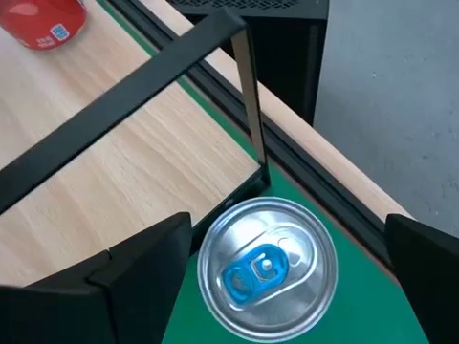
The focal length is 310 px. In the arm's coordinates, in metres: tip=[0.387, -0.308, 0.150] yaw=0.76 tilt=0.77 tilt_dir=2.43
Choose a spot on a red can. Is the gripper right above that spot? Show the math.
Red can: at (43, 22)
Spot straight below the gripper: (291, 232)
Offset right in the image ≈ -0.188 m
Offset up in the image ≈ 0.177 m
Image right, in the arm's axes = (cos(yaw), sin(yaw)) = (cos(0.76), sin(0.76)) = (0.725, 0.689)
Image up, in the arm's axes = (-sin(yaw), cos(yaw)) = (-0.689, 0.725)
Move = offset right · image right + offset up · image up = -0.188 · (0.725, 0.689) + 0.177 · (-0.689, 0.725) = (-0.258, -0.001) m
New position = tip + move = (0.387, -0.308) + (-0.258, -0.001) = (0.129, -0.309) m
Length of the move = √((-0.258)² + (-0.001)²) = 0.258 m
Lined up (within 0.02 m)? 0.258 ≥ 0.02, so no
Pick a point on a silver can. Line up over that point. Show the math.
Silver can: at (267, 258)
Spot straight below the gripper: (291, 232)
Offset right in the image ≈ -0.009 m
Offset up in the image ≈ -0.009 m
Image right, in the arm's axes = (cos(yaw), sin(yaw)) = (cos(0.76), sin(0.76)) = (0.725, 0.689)
Image up, in the arm's axes = (-sin(yaw), cos(yaw)) = (-0.689, 0.725)
Move = offset right · image right + offset up · image up = -0.009 · (0.725, 0.689) + (-0.009) · (-0.689, 0.725) = (0.000, -0.013) m
New position = tip + move = (0.387, -0.308) + (0.000, -0.013) = (0.387, -0.321) m
Length of the move = √(0.000² + (-0.013)²) = 0.013 m
Already lined up (within 0.02 m)? 0.013 < 0.02, so yes
